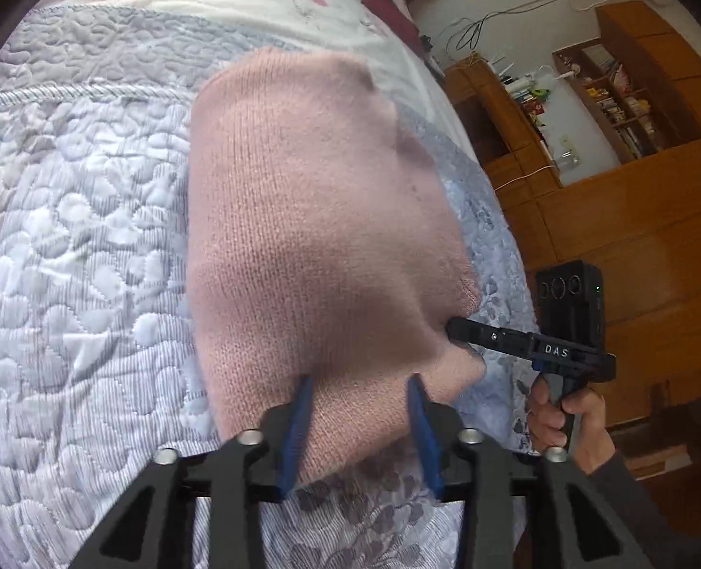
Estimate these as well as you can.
- viewer distance to pixel (184, 398): 112 millimeters
- camera range to pixel (250, 451): 64 millimeters
- pixel (467, 445) z-depth: 64 millimeters
- which farther pixel (244, 214) or pixel (191, 467): Pixel (244, 214)
- pixel (467, 445)–pixel (184, 398) distance: 118 millimeters
- range to pixel (327, 313): 116 millimeters
- pixel (191, 467) ↔ pixel (250, 451) distance: 18 millimeters
- pixel (435, 483) distance from viewpoint: 57 millimeters
